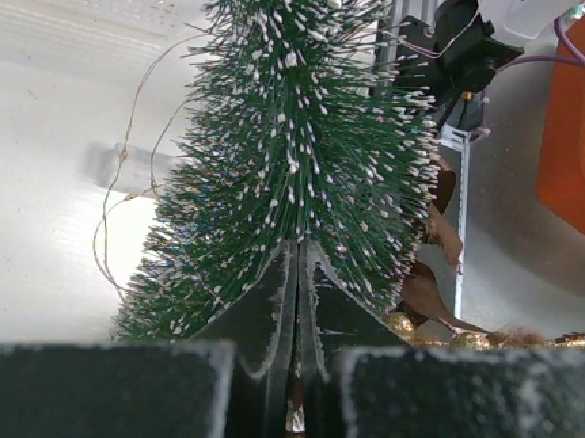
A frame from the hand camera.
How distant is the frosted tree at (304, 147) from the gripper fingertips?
About 3.1 centimeters straight-line.
